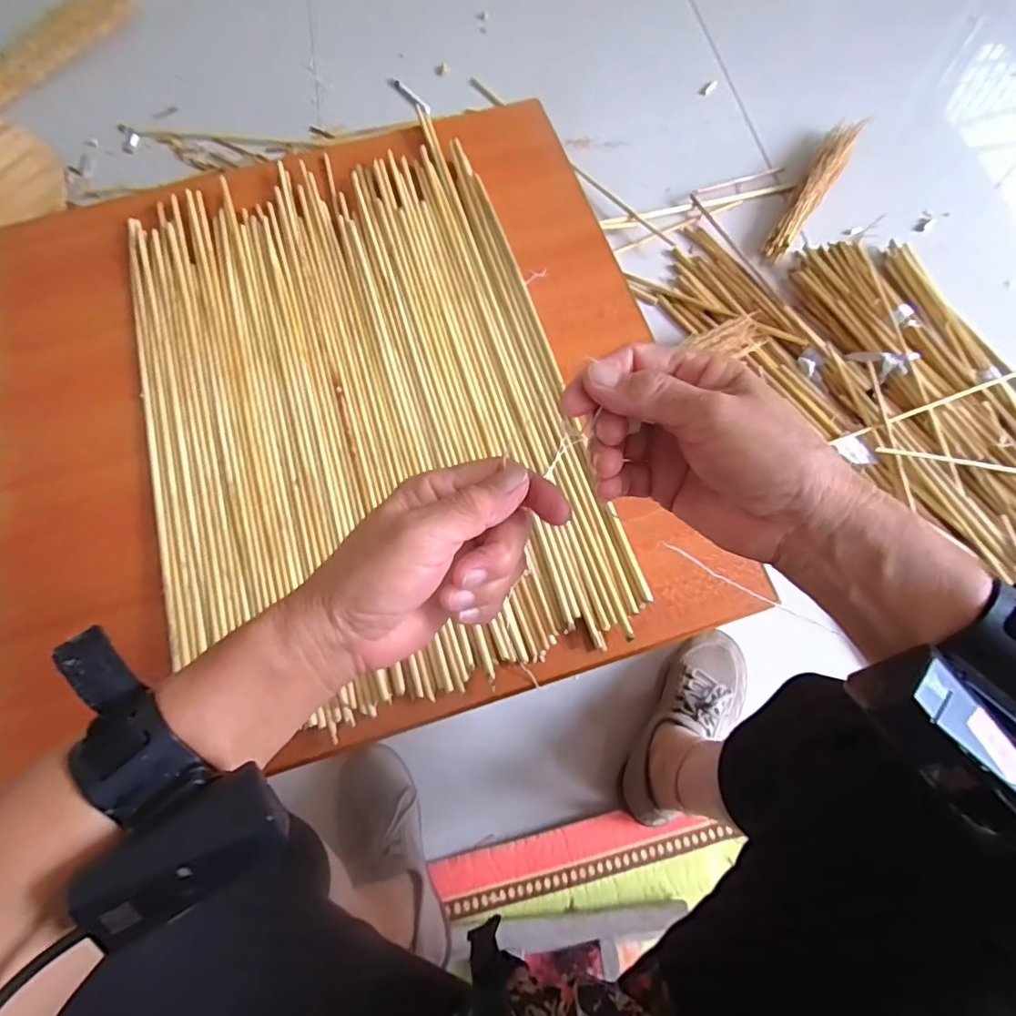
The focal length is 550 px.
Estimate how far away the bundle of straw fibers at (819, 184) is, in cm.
93.6
